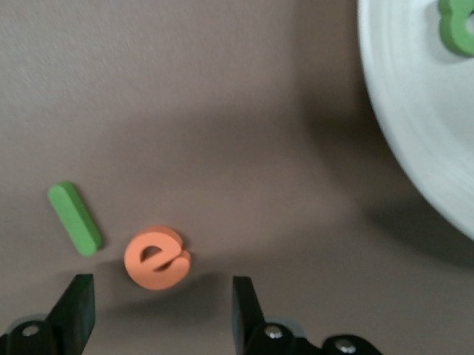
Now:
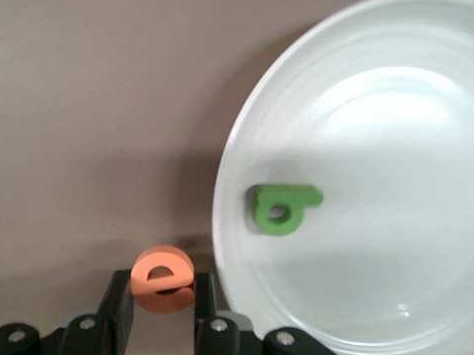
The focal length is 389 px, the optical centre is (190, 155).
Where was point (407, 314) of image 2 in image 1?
out of view
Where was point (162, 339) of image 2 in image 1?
[350, 210]
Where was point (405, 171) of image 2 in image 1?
out of view
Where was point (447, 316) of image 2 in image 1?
out of view
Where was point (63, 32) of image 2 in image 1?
out of view
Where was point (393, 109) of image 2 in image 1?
out of view
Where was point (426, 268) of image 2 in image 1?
out of view
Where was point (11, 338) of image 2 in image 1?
on the gripper
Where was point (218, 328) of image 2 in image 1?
on the gripper
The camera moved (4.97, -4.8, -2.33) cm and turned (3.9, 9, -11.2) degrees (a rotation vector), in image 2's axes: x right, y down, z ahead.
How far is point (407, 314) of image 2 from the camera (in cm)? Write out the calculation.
Same point in image 1: out of view, so can't triangulate
Depth ≈ 20.3 cm
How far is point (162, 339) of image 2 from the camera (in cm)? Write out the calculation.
Same point in image 1: (350, 210)
Lens distortion: small
Without the rotation = (350, 210) rotated by (-3.9, -9, 11.2) degrees = (269, 257)
Parallax in x = 269 - 162 = 107 px
Pixels from centre = 269 - 190 = 79 px
Depth = (focal length × move right - pixels from centre × move ahead) / parallax = (389 × 4.97 - 79 × (-2.33)) / 107 = (1933.33 - (-184.07)) / 107 = 2117.4 / 107 = 19.8 cm
